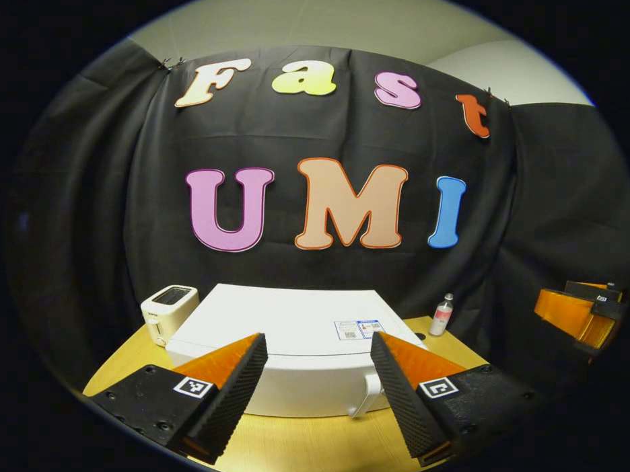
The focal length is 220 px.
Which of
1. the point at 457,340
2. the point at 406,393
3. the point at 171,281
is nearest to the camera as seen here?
the point at 406,393

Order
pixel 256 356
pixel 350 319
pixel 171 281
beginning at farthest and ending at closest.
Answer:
pixel 171 281 → pixel 350 319 → pixel 256 356

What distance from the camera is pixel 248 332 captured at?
286 millimetres

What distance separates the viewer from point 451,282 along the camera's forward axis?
0.67 metres

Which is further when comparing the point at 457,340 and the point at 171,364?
the point at 457,340

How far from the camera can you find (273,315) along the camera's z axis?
34.5 cm

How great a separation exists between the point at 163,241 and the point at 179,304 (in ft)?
0.97

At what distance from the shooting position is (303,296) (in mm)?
438

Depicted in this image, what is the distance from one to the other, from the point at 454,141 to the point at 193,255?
43.06 inches

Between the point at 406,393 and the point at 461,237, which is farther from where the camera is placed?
the point at 461,237

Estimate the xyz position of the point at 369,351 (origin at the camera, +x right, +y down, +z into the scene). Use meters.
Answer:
(0.078, 0.189, 0.259)

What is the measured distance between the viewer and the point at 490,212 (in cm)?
66.0

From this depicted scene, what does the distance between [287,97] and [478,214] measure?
34.16 inches

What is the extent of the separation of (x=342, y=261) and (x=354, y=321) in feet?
1.04

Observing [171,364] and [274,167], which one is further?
[274,167]

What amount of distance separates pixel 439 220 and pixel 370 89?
60.8cm

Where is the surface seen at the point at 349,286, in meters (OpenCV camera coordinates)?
(0.110, 0.181, 0.660)

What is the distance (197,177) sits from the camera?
622mm

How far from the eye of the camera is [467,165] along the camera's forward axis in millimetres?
651

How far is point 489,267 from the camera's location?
69.5cm

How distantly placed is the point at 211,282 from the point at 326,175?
1.797ft

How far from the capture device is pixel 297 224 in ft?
2.08

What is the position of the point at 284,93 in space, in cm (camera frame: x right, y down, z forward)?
(-11.0, -57.2, 59.2)
